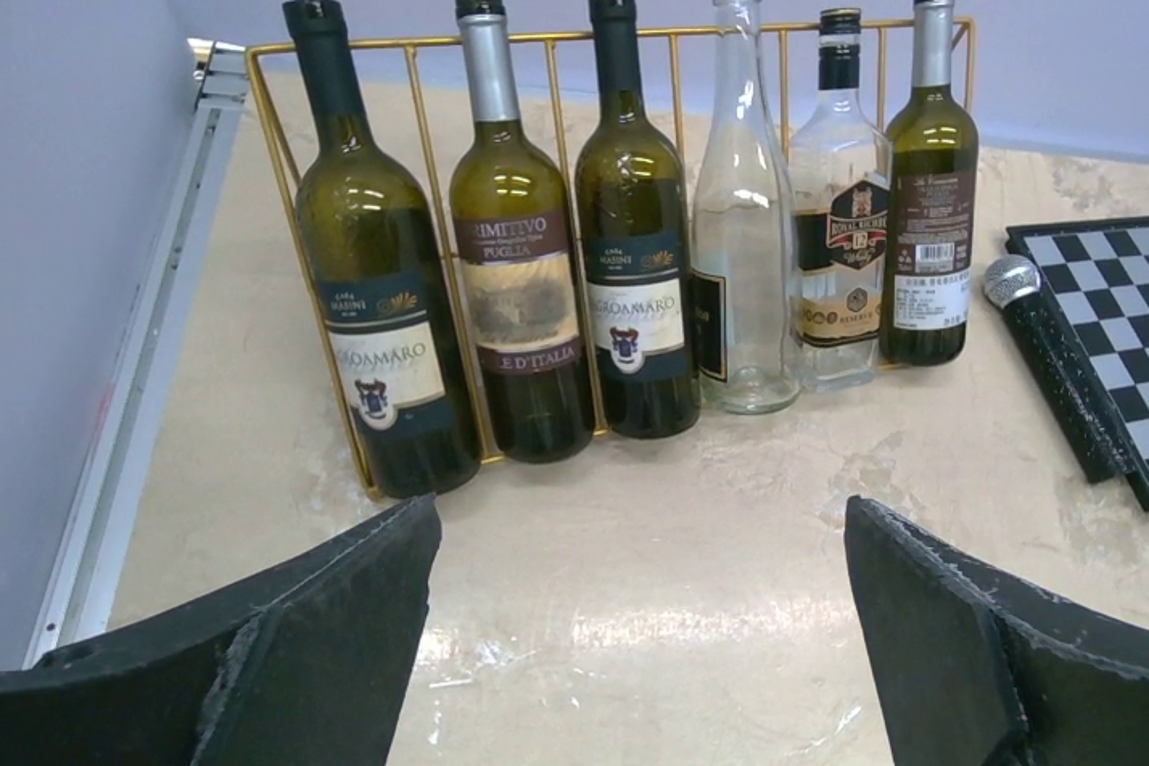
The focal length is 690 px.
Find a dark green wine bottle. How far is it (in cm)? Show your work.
Position in the image: (626, 181)
Opposite edges: (582, 223), (684, 212)
Apparent span = sqrt((684 - 582)^2 + (223 - 212)^2) = 103 px
Actual span ≈ 6.8 cm
Distance from the camera = focal length * actual span / apparent span = 690 * 6.8 / 103 = 45.6 cm
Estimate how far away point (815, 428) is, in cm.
58.9
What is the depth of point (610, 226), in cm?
44.4
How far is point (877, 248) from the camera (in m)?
0.525
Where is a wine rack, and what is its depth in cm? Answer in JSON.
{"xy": [409, 47], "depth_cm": 40.4}
